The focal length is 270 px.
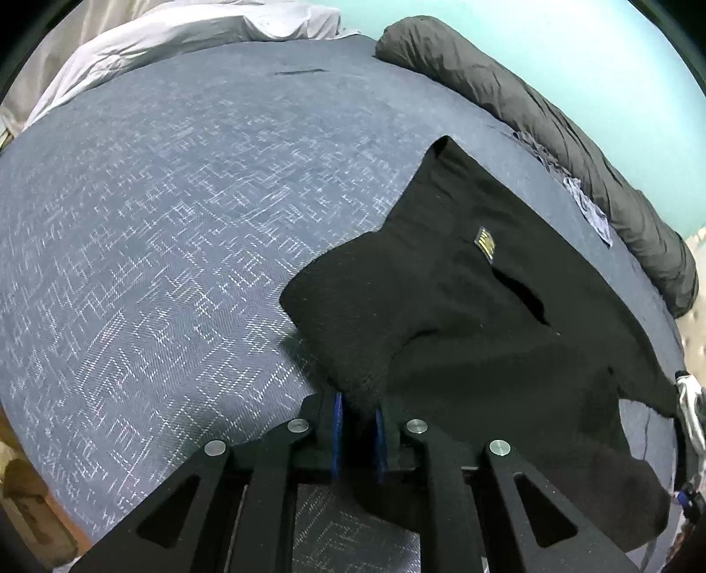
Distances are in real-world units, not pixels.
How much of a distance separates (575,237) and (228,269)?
0.56 m

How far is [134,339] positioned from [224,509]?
0.337ft

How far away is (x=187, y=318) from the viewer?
122mm

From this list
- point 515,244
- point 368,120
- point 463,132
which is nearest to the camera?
point 515,244

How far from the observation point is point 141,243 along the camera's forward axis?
128 mm

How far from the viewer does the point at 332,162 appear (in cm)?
22.5

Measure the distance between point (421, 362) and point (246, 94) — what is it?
36.8 centimetres

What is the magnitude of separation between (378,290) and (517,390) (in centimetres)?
12.4

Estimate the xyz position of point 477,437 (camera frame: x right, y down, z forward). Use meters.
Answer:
(0.072, 0.081, 0.132)

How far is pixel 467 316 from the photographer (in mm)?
168

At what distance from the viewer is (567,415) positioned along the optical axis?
0.518 feet

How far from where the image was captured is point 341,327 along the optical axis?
4.55 inches

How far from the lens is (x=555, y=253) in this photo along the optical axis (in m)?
0.27

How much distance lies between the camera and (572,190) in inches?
21.94

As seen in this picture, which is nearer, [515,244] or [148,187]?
[148,187]

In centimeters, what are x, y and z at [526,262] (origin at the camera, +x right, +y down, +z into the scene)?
(17.2, -3.6, 22.8)

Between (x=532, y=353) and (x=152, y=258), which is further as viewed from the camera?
(x=532, y=353)

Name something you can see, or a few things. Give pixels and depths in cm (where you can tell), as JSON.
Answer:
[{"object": "teal wall", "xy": [551, 39]}, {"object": "rolled dark duvet", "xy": [551, 146], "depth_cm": 58.9}, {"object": "bed", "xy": [176, 220], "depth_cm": 14.4}]
